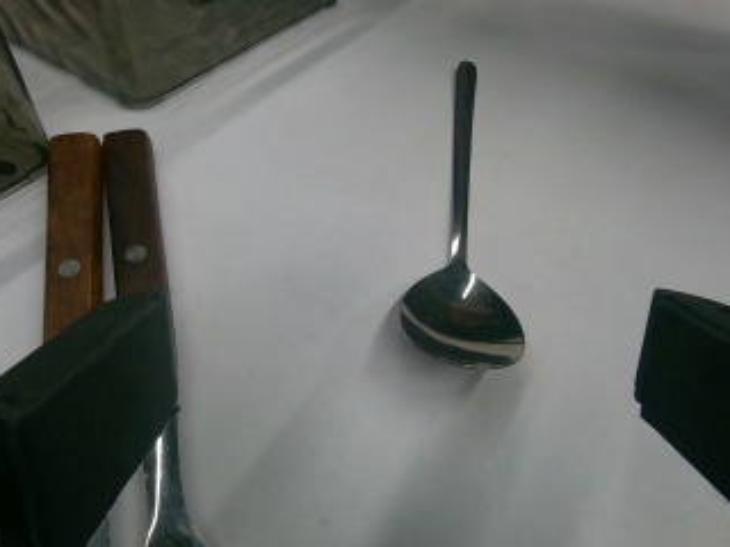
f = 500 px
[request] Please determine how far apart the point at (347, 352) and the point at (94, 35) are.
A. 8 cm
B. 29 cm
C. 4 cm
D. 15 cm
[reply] D
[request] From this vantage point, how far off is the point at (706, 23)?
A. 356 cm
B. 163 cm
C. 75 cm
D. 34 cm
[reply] D
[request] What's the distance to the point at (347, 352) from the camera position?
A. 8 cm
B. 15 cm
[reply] B
